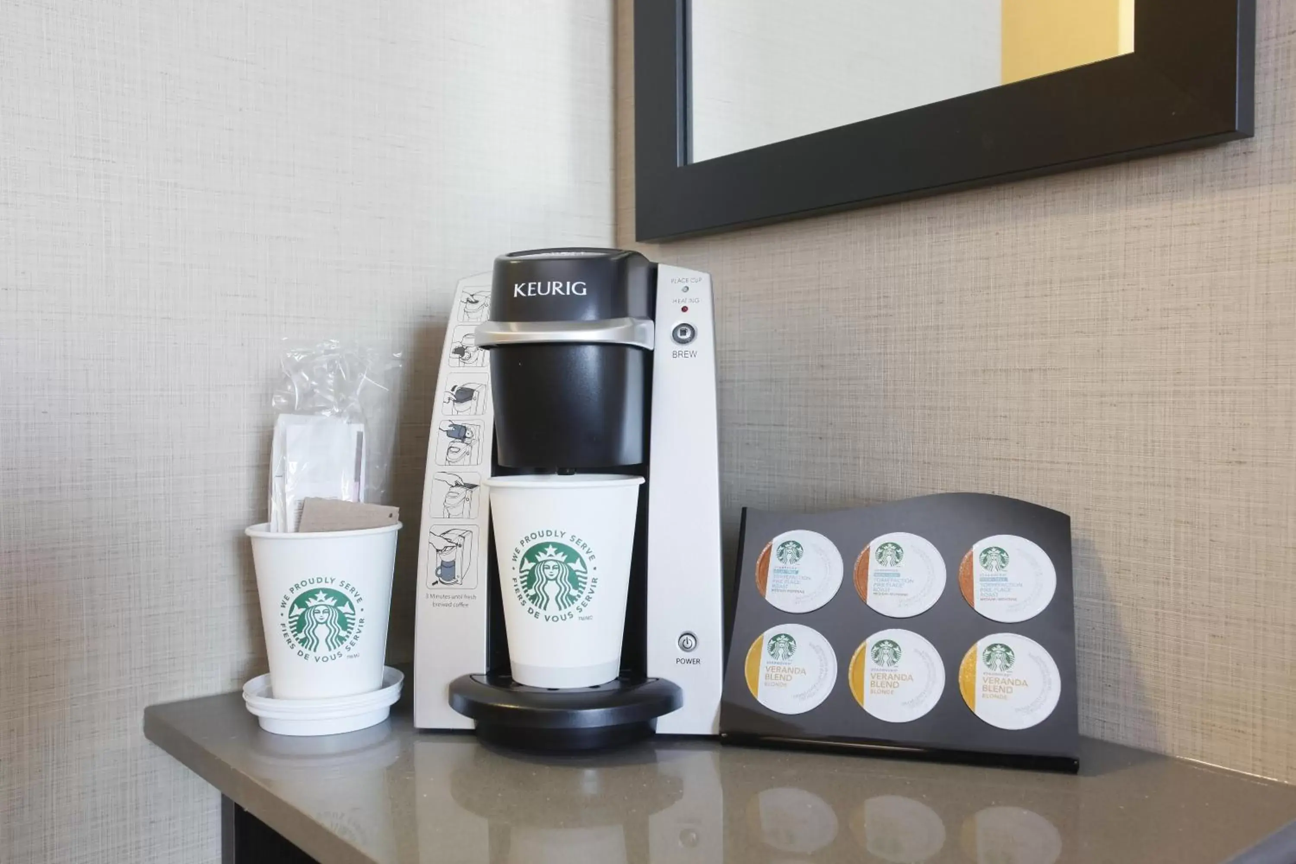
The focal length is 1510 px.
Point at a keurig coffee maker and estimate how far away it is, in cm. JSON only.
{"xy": [574, 505], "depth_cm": 82.2}
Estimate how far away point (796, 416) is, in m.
1.004
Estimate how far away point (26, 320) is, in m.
0.885
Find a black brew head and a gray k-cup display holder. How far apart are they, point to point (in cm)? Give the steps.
Black brew head: pixel (569, 358), depth: about 82.8 cm
Gray k-cup display holder: pixel (931, 624), depth: about 84.1 cm
Difference across the image: about 24.9 cm
Depth difference = 84.1 - 82.8 = 1.3 cm
Straight-line distance = sqrt(difference across the image^2 + depth difference^2) = sqrt(24.9^2 + 1.3^2) = 24.9 cm
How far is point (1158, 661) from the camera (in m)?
0.827
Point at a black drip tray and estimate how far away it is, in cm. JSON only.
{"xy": [564, 711], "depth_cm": 81.3}
